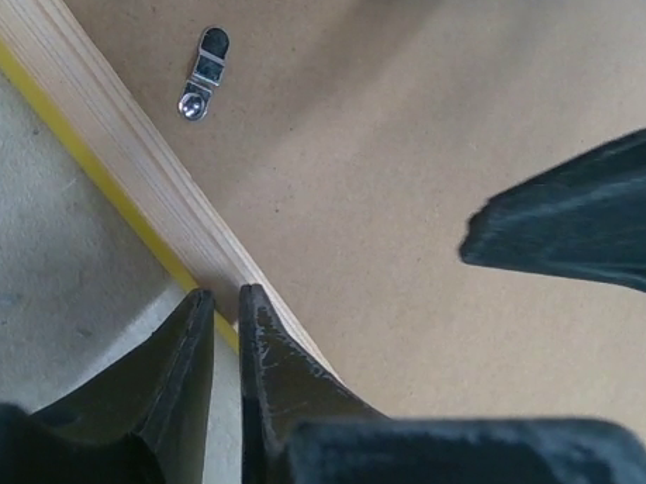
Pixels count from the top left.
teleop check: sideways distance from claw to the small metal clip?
left: 7mm
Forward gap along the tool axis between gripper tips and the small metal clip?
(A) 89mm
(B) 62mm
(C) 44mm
C
